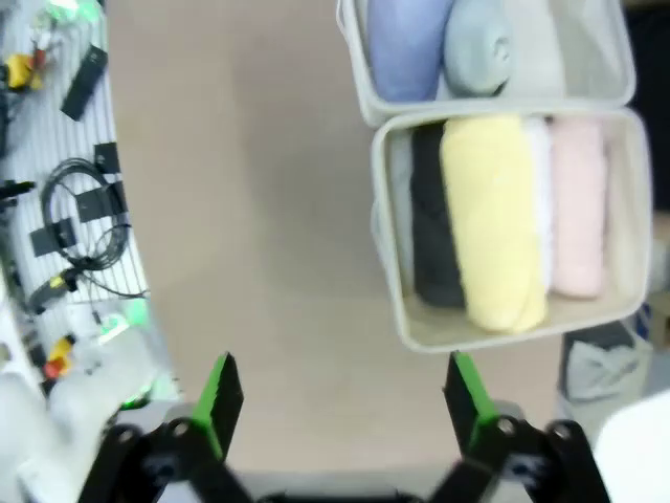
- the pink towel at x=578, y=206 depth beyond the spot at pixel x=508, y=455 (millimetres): 282
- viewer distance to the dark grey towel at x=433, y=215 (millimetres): 385
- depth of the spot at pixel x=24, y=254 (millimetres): 691
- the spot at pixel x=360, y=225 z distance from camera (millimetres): 468
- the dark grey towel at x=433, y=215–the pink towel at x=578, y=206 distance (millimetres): 171
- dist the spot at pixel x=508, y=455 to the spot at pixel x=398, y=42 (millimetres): 366
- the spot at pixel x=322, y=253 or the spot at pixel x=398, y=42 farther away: spot at pixel x=322, y=253
